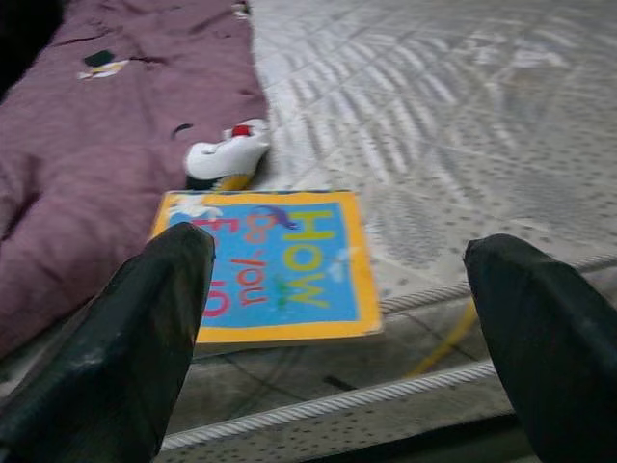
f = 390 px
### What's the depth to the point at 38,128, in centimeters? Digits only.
53.1

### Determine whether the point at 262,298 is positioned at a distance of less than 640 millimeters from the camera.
yes

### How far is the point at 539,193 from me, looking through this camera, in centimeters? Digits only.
38.8

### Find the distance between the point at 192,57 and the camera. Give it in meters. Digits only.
0.647

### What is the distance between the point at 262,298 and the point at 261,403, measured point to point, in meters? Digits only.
0.081

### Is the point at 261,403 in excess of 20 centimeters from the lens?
yes

